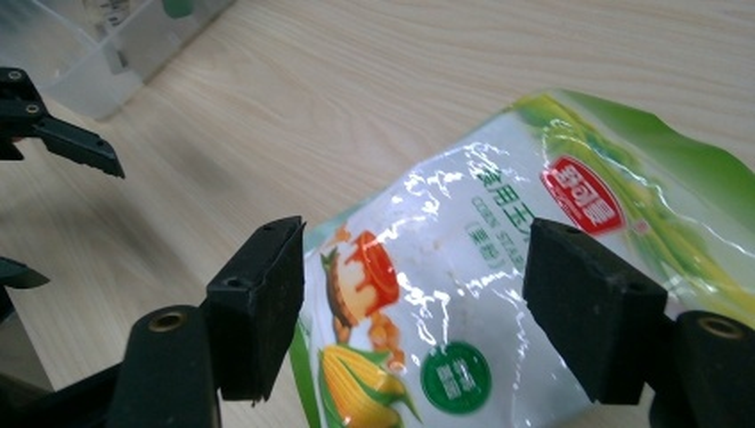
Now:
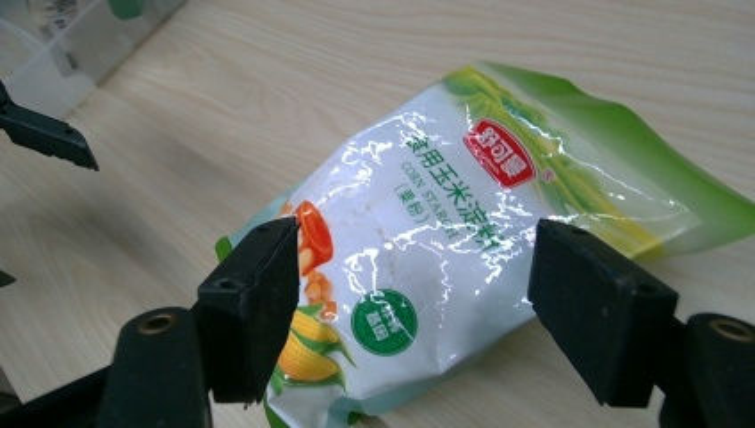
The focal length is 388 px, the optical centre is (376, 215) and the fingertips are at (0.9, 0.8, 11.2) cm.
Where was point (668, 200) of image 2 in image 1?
out of view
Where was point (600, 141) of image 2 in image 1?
[703, 193]
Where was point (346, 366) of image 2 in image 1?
[409, 419]
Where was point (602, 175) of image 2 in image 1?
[710, 235]
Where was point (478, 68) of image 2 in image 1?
[556, 97]
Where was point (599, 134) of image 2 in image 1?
[702, 185]
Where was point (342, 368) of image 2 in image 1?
[404, 420]
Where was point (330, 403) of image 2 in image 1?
out of view
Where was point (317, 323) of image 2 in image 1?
[382, 372]
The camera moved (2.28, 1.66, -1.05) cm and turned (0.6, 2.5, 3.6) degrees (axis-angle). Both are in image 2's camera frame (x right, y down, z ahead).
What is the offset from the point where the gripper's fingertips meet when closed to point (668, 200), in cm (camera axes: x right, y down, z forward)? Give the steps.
Same point in image 1: out of view, so can't triangulate
Estimated depth ≈ 13.8 cm
Right of the camera = (x - centre x) · depth / focal length = (668 - 376) · 13.8 / 388 = 10.4 cm
Down from the camera = (y - centre y) · depth / focal length = (200 - 215) · 13.8 / 388 = -0.5 cm
From the fingertips = (right, down, depth) - fingertips = (10.4, -0.5, 13.8) - (0.9, 0.8, 11.2) = (9.5, -1.3, 2.6) cm
Between the fingers? no
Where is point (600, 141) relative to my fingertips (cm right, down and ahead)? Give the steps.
Same point in image 1: (703, 193)
Lens distortion: small
Without the rotation = (703, 193) rotated by (-0.6, -2.5, -3.6) degrees = (673, 179)
Shift in x = 673 - 600 = 73 px
Pixels from centre = 673 - 376 = 297 px
Depth = (focal length · move right - pixels from centre · move ahead) / shift = (388 · 2.28 - 297 · (-1.05)) / 73 = (884.64 - (-311.85)) / 73 = 1196.49 / 73 = 16.4 cm
Right of the camera = (x - centre x) · depth / focal length = (600 - 376) · 16.4 / 388 = 9.5 cm
Down from the camera = (y - centre y) · depth / focal length = (141 - 215) · 16.4 / 388 = -3.1 cm
From the fingertips = (right, down, depth) - fingertips = (9.5, -3.1, 16.4) - (0.9, 0.8, 11.2) = (8.6, -3.9, 5.2) cm
Between the fingers? no
